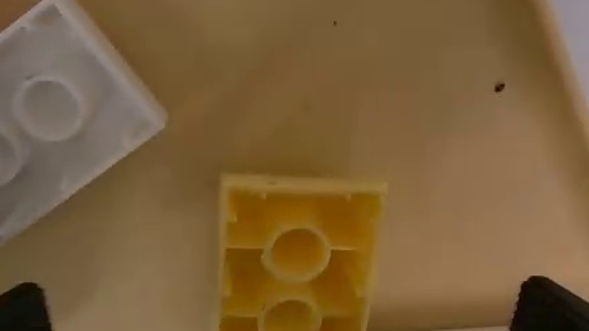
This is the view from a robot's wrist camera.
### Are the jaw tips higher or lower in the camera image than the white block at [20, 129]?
The jaw tips are lower in the camera image.

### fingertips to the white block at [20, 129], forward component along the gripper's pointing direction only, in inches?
Still 0.8 inches.

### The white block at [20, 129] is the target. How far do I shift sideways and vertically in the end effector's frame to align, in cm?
Move the gripper 5.1 centimetres to the left and 2.6 centimetres up.

